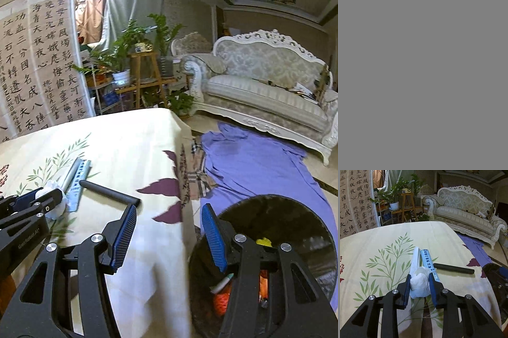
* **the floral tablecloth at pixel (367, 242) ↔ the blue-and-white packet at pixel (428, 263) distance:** 9in
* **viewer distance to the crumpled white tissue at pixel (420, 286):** 4in
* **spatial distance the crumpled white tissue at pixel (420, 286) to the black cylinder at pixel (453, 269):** 3in
